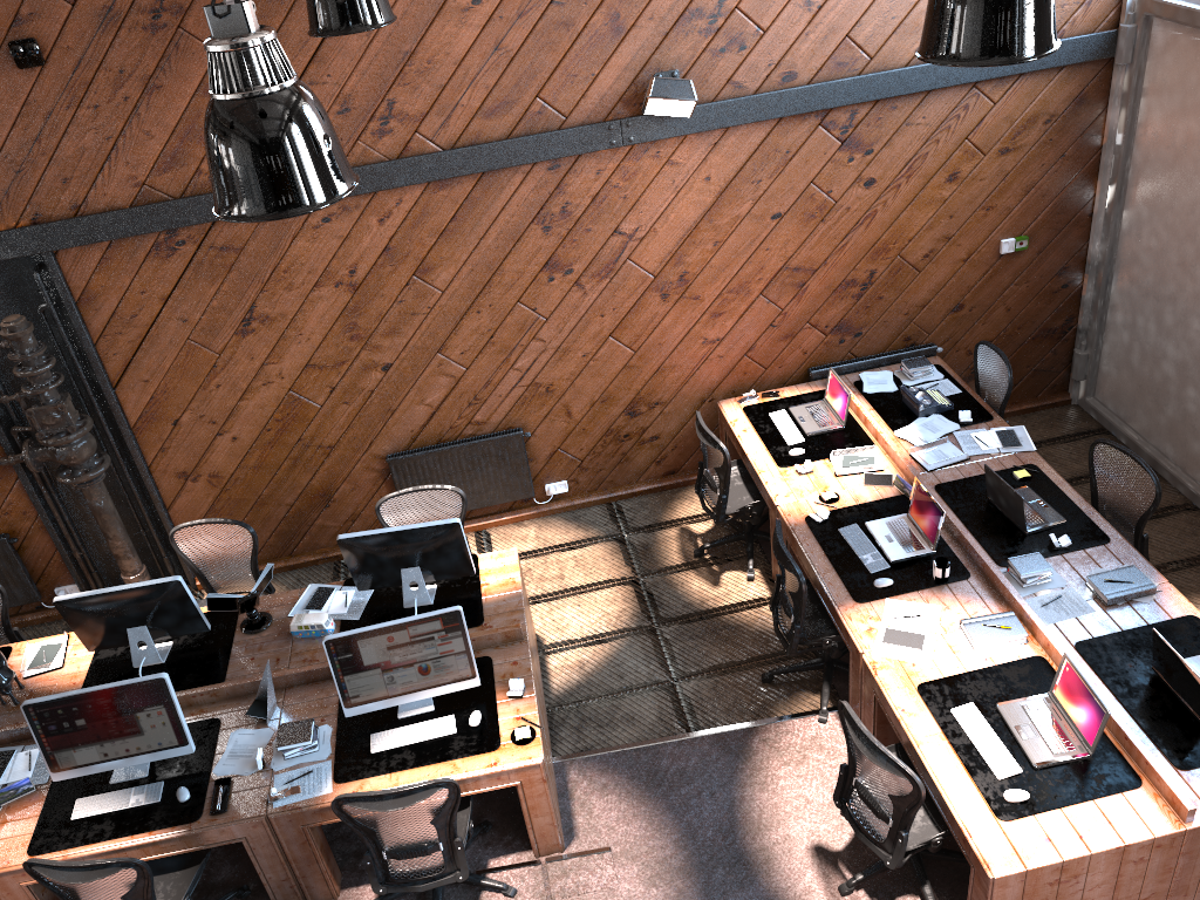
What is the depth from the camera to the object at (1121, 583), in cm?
559.7
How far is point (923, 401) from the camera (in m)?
7.219
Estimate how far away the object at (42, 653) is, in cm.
623.6
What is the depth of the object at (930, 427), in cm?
705.3
